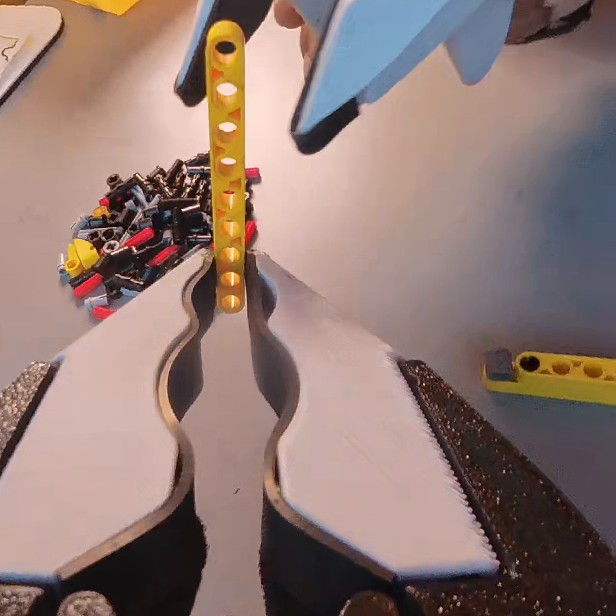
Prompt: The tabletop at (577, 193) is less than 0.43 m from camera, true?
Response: Yes.

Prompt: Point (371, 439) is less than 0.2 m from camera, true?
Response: Yes.

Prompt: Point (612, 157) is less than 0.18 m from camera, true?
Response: No.

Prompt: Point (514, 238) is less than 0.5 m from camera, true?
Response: Yes.

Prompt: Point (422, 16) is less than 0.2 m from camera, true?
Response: Yes.

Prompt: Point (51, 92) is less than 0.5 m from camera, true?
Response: Yes.

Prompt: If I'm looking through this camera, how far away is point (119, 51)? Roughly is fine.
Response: About 0.33 m from the camera.

